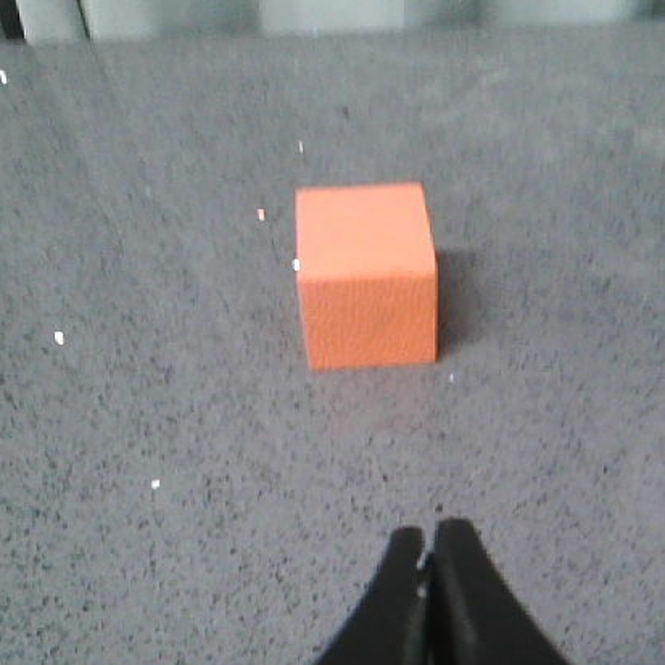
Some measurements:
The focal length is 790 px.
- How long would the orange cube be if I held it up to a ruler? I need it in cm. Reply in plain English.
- Estimated 8.2 cm.
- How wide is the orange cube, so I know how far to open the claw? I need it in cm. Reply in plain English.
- I'd say 5.8 cm.
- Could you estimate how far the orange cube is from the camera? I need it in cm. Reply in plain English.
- Estimated at 33.2 cm.
